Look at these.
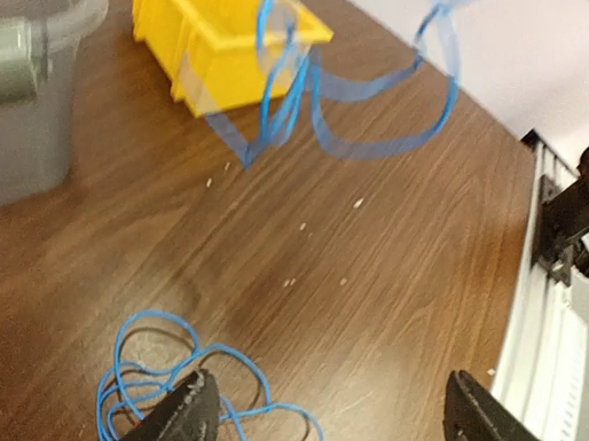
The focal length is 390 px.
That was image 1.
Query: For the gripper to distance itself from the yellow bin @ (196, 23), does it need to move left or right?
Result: Right
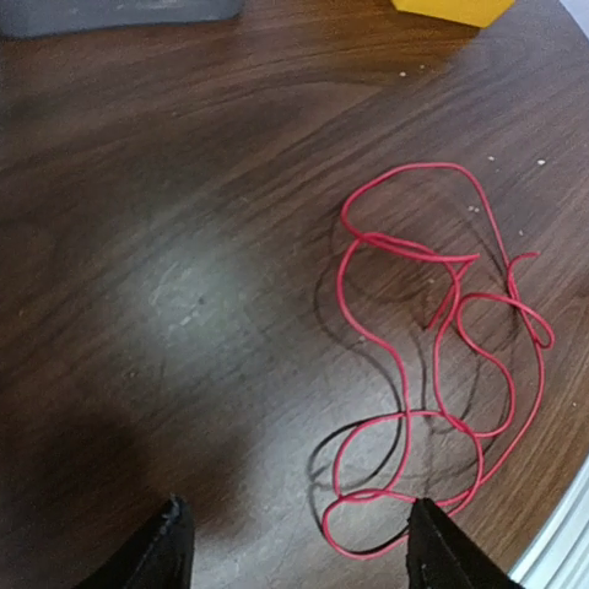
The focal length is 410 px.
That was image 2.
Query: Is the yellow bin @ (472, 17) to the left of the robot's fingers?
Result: No
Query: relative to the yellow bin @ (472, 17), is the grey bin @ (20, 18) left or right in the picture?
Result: Left
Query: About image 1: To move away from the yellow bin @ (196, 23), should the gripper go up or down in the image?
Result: Down
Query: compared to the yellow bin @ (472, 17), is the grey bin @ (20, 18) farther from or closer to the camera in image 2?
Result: Closer
